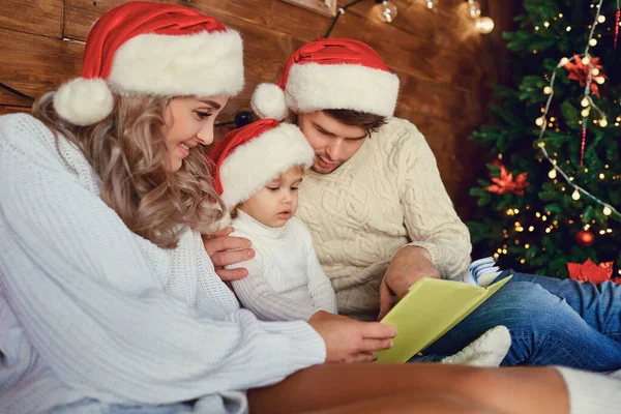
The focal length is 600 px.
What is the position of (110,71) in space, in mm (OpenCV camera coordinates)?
(-401, -270, 1191)

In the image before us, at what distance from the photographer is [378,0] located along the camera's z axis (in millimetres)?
2873

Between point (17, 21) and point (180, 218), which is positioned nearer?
point (180, 218)

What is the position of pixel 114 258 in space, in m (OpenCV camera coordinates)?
(-0.36, 0.09, 1.09)

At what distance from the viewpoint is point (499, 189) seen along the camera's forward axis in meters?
3.00

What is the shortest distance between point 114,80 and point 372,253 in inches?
39.8

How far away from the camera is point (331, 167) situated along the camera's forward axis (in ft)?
6.08

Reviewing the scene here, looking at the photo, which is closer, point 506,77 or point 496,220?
point 496,220

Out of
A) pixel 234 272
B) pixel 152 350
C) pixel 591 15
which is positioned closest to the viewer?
pixel 152 350

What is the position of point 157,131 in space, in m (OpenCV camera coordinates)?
(-0.32, -0.16, 1.24)

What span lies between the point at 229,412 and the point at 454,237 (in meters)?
1.02

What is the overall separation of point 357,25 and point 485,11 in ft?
4.31

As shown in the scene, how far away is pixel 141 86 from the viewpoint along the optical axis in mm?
1194

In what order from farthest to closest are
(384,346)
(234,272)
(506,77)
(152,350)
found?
(506,77)
(234,272)
(384,346)
(152,350)

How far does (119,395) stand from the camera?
103 cm

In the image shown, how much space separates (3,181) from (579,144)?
2505 millimetres

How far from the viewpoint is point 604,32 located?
284 cm

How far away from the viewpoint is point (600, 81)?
8.66ft

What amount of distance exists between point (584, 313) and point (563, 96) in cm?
142

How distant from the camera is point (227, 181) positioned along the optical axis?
1645mm

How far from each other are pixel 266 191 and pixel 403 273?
0.44 meters

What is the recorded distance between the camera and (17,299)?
1.04 meters

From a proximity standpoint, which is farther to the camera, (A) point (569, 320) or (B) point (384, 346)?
(A) point (569, 320)
